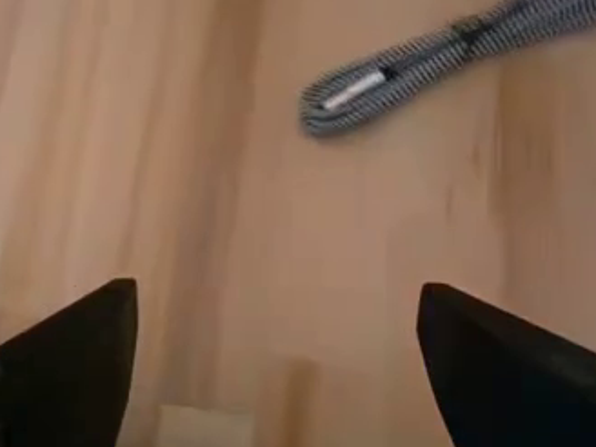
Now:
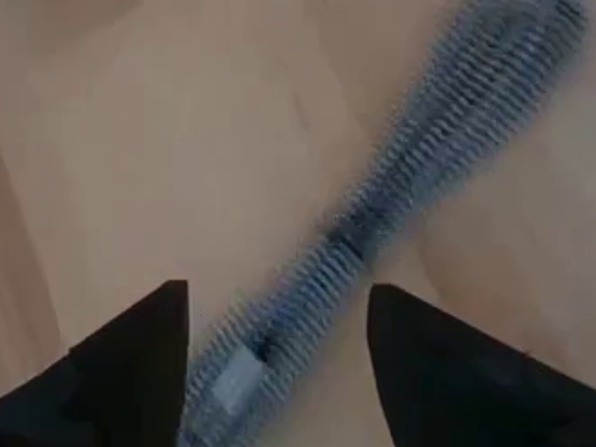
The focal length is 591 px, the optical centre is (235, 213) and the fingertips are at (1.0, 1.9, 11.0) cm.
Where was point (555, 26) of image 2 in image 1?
out of view
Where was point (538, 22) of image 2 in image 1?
out of view
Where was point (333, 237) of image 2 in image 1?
[459, 31]
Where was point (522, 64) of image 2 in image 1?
out of view
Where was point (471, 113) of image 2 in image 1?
out of view
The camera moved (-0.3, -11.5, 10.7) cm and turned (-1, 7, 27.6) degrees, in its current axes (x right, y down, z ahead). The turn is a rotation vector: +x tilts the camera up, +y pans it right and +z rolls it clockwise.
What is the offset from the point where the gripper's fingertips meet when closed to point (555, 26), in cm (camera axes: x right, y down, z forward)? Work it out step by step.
Same point in image 1: out of view, so can't triangulate
Estimated depth ≈ 14.6 cm
Right of the camera = (x − centre x) × depth / focal length = (555 − 235) × 14.6 / 591 = 7.9 cm
Down from the camera = (y − centre y) × depth / focal length = (26 − 213) × 14.6 / 591 = -4.6 cm
Offset = (right, down, depth) − fingertips = (7.9, -4.6, 14.6) − (1.0, 1.9, 11.0) = (6.9, -6.5, 3.6) cm
Would closing now pinch that exact spot? no
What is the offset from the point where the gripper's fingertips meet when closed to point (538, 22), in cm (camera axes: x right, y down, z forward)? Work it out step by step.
Same point in image 1: out of view, so can't triangulate
Estimated depth ≈ 14.4 cm
Right of the camera = (x − centre x) × depth / focal length = (538 − 235) × 14.4 / 591 = 7.4 cm
Down from the camera = (y − centre y) × depth / focal length = (22 − 213) × 14.4 / 591 = -4.7 cm
Offset = (right, down, depth) − fingertips = (7.4, -4.7, 14.4) − (1.0, 1.9, 11.0) = (6.4, -6.6, 3.4) cm
Would closing now pinch that exact spot? no
